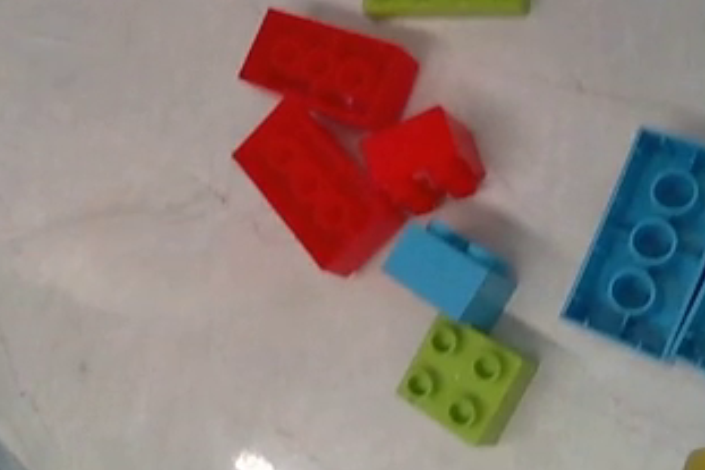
Operator: camera to the small green brick at (465, 382) distance pls
Measure in cm. Digits only.
Robot: 28.2
Operator: how wide is the small green brick at (465, 382), more than 7 centimetres? (Y/N)
Robot: N
